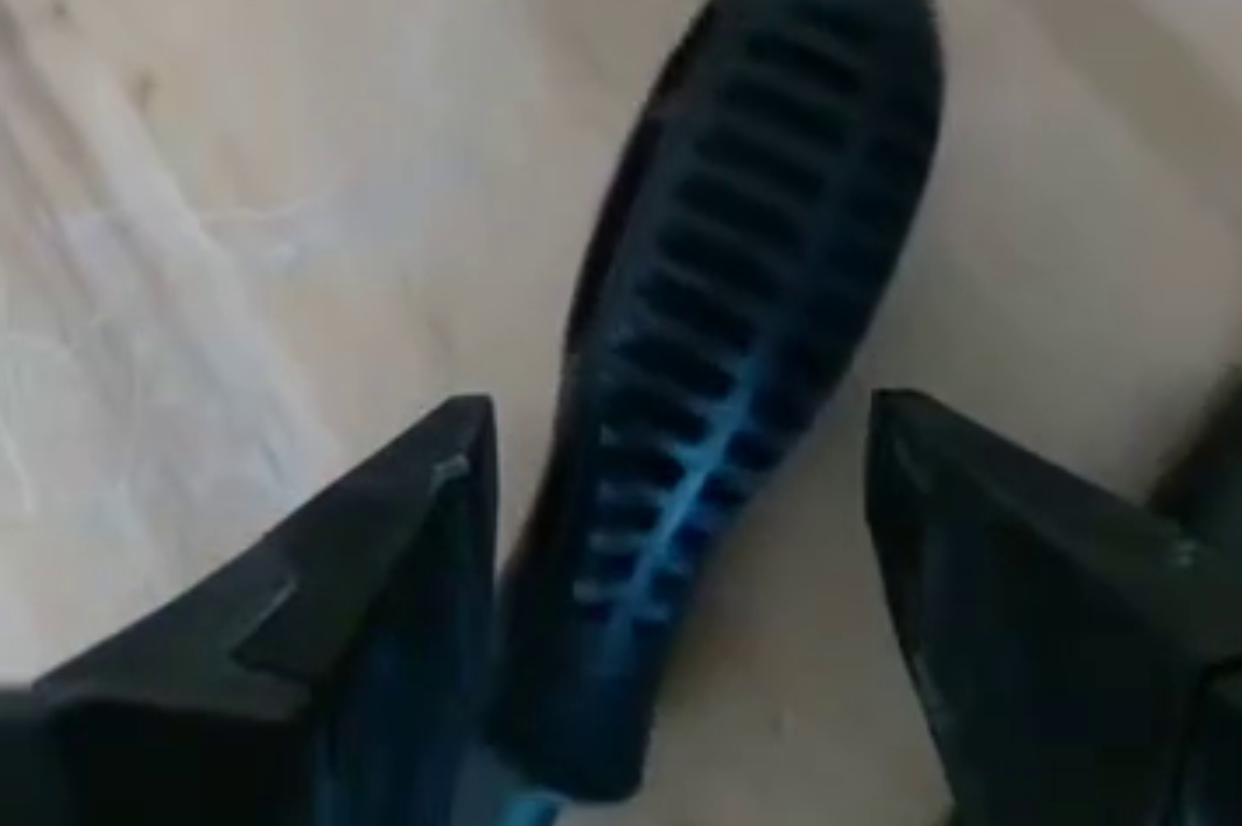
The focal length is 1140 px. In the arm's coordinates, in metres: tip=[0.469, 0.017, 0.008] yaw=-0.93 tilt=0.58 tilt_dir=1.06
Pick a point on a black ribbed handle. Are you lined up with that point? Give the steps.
Black ribbed handle: pixel (718, 341)
Where the gripper would land: (696, 439)
Gap right in the picture ~ 0.004 m
Gap up in the picture ~ 0.009 m
Picture right, in the arm's axes = (cos(yaw), sin(yaw)) = (cos(-0.93), sin(-0.93)) = (0.598, -0.802)
Picture up, in the arm's axes = (-sin(yaw), cos(yaw)) = (0.802, 0.598)
Move = gap right * picture right + gap up * picture up = 0.004 * (0.598, -0.802) + 0.009 * (0.802, 0.598) = (0.010, 0.002) m
Target = tip + move = (0.469, 0.017) + (0.010, 0.002) = (0.479, 0.019) m
Distance to move = sqrt(0.010**2 + 0.002**2) = 0.010 m
Lined up (within 0.02 m)? 0.010 < 0.02, so yes
